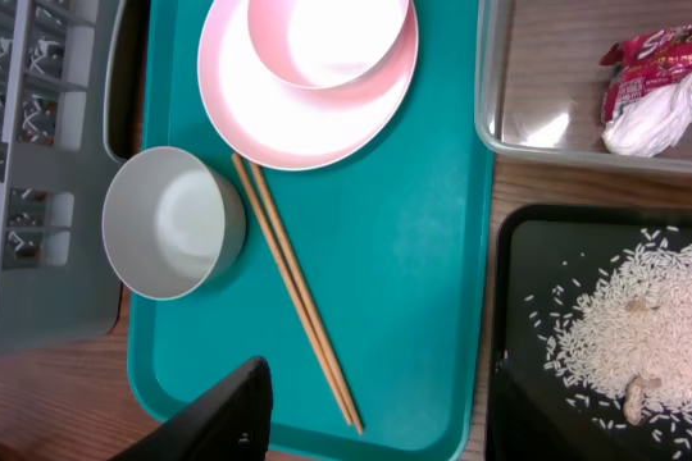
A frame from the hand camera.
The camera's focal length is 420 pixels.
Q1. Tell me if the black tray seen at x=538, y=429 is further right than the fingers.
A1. yes

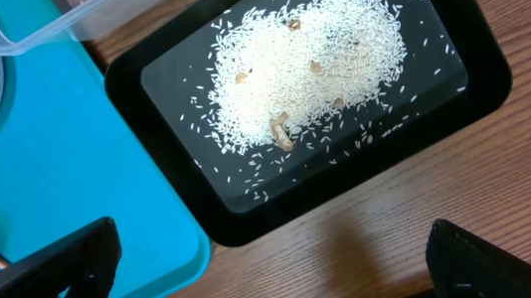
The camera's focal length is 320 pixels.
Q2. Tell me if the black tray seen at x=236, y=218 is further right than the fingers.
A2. no

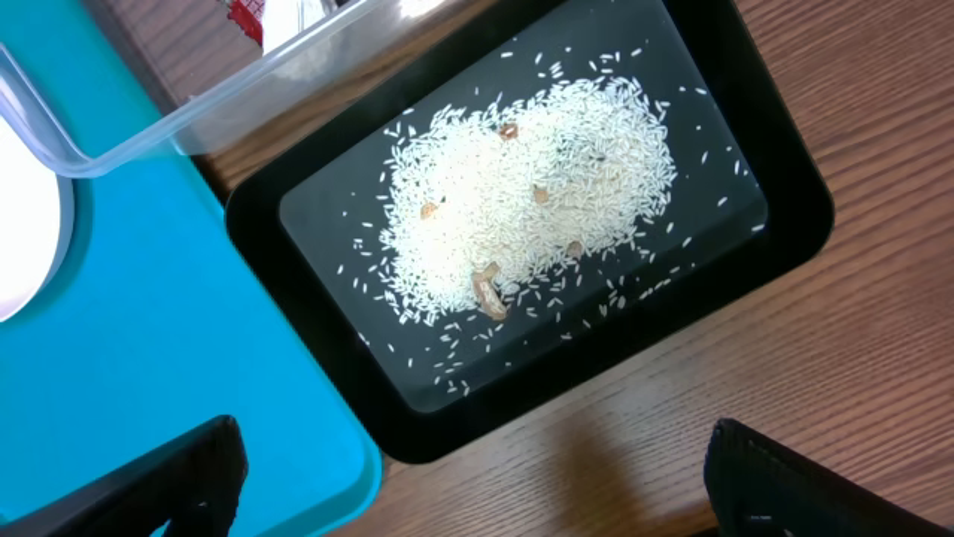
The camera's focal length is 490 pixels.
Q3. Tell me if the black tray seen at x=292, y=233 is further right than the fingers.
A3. no

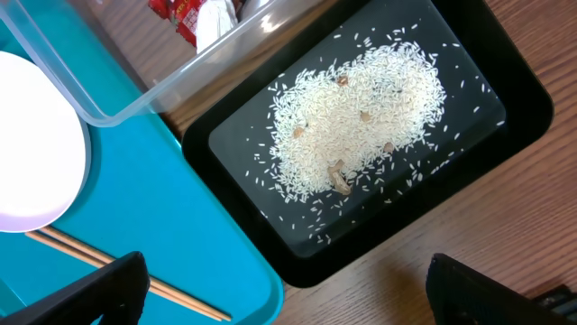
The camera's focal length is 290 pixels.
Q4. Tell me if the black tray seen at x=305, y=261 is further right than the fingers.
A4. yes

